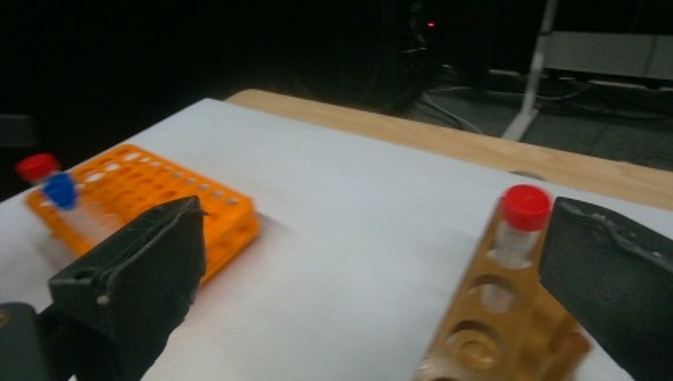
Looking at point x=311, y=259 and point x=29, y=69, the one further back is point x=29, y=69.
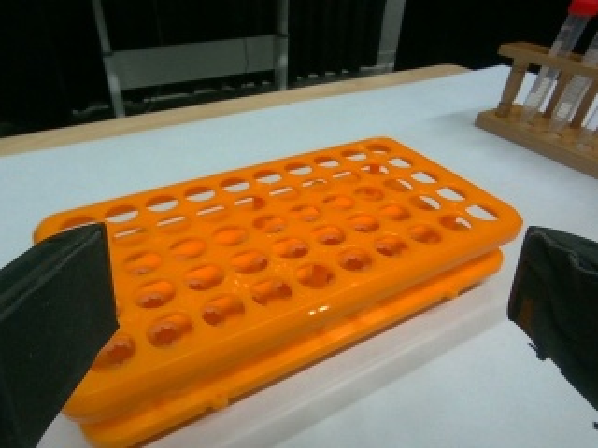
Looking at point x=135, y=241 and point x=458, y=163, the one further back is point x=458, y=163.
